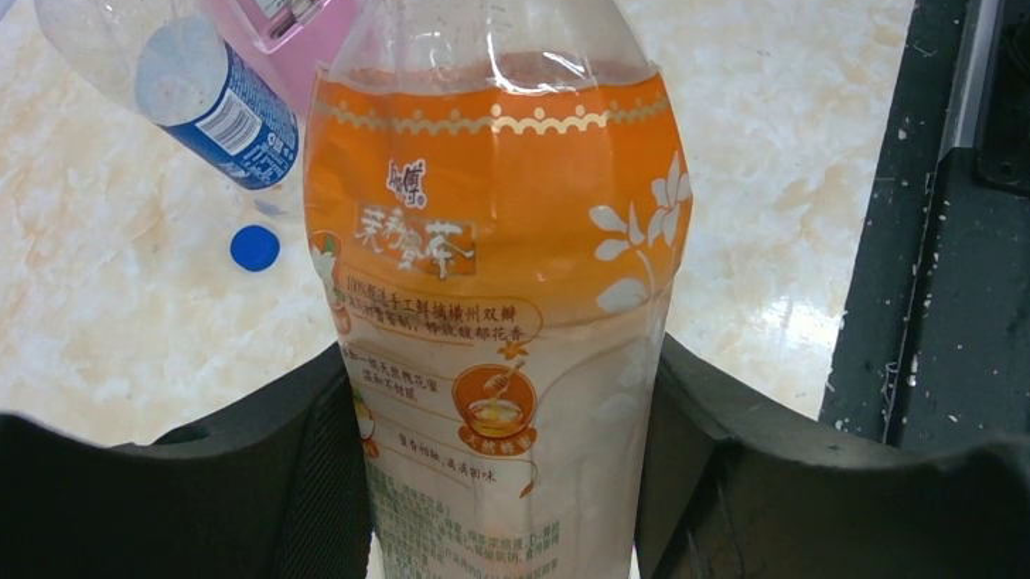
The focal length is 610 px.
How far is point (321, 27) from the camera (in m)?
0.404
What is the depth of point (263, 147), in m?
0.332
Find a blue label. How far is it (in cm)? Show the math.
Location: (244, 133)
Edge pixels: (214, 165), (271, 91)
Apparent span = √((271 - 214)² + (165 - 91)²) = 93 px
Real span ≈ 5.0 cm
Distance from the camera = focal length × real span / apparent span = 610 × 5.0 / 93 = 32.8 cm
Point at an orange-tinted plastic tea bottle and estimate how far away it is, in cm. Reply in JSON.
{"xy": [498, 197], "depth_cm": 7.5}
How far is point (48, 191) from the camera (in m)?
0.459
